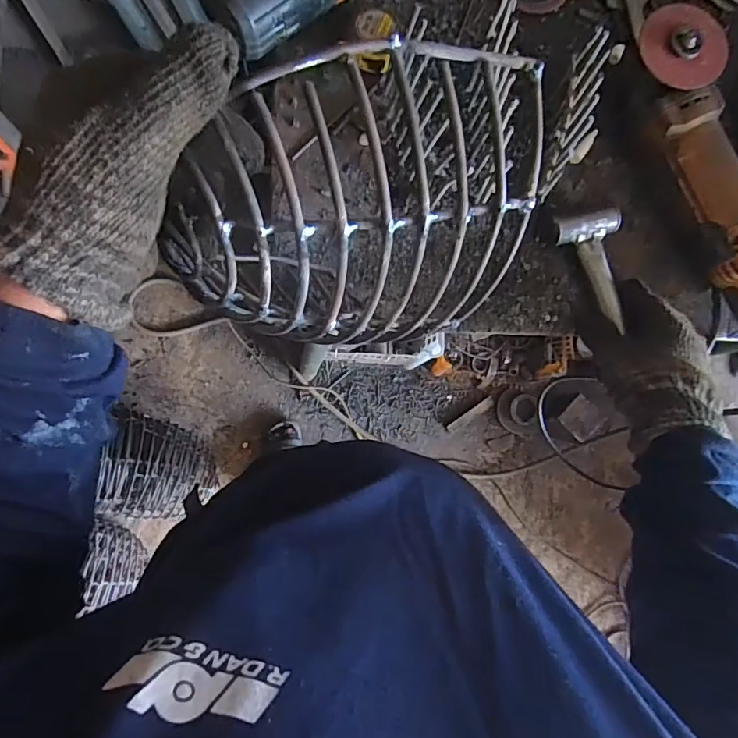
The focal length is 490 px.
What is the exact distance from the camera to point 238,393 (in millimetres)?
1311

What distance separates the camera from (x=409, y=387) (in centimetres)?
136.2

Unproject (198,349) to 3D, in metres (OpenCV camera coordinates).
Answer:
(-0.460, -0.051, 1.308)

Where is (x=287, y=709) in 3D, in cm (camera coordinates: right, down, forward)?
(-2.7, 11.2, 15.8)

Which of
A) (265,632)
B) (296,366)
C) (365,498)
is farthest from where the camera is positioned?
(296,366)

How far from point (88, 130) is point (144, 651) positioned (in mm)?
200

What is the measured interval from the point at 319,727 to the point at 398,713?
0.112ft

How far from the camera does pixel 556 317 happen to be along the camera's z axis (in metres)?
0.49

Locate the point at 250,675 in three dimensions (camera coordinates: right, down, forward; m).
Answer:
(-0.041, 0.106, 0.166)

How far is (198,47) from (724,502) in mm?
424

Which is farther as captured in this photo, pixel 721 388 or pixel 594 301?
pixel 721 388

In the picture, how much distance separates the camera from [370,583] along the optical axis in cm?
24.0

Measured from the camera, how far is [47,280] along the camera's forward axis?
208 millimetres

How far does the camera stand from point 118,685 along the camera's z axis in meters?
0.15

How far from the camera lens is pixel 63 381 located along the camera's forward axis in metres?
0.23

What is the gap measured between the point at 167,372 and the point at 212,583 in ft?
3.89

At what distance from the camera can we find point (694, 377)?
0.41 metres

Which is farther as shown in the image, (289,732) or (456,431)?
(456,431)

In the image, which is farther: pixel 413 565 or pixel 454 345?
pixel 454 345

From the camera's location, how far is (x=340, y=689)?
0.17 meters

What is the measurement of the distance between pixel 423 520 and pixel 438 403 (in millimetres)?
1084

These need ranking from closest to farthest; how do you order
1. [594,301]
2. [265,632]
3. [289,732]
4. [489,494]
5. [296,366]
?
[289,732]
[265,632]
[594,301]
[296,366]
[489,494]

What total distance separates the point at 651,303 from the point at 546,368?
3.018 feet
